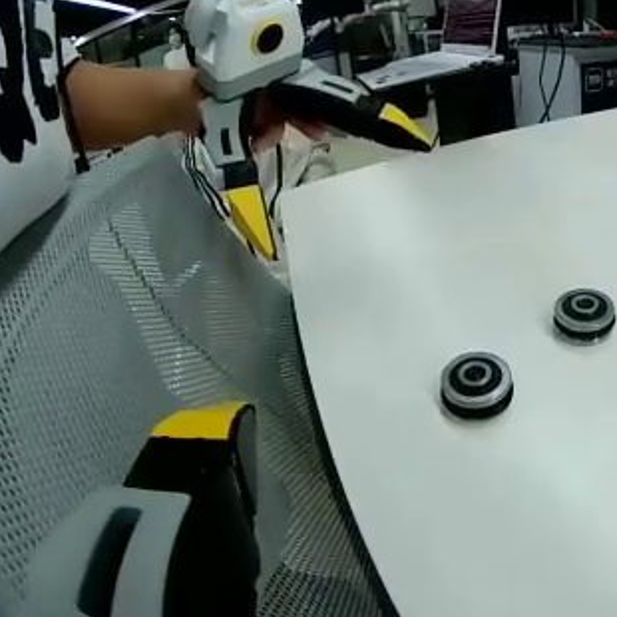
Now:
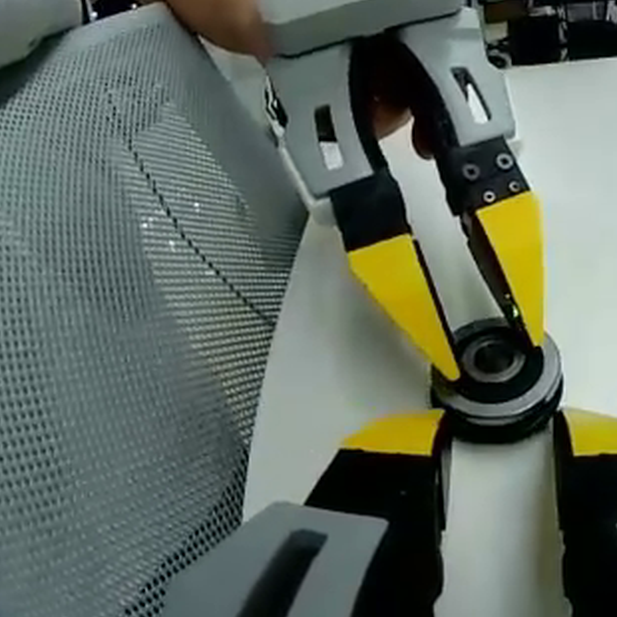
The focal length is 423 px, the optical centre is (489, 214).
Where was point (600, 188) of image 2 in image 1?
[501, 260]
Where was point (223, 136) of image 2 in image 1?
[222, 252]
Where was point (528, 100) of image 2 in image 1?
[429, 187]
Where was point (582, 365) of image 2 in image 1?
[518, 371]
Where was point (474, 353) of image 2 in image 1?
[463, 373]
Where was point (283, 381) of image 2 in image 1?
[340, 420]
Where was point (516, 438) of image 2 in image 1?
[496, 413]
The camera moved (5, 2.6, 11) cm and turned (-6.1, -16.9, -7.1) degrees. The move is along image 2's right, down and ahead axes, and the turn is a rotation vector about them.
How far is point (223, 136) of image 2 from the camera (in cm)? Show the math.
In image 1: (222, 252)
Lens distortion: too large to triangulate
Depth by eye ≈ 22.9 cm
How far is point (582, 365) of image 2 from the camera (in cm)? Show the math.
In image 1: (518, 371)
Lens distortion: too large to triangulate
Depth by eye ≈ 14.3 cm
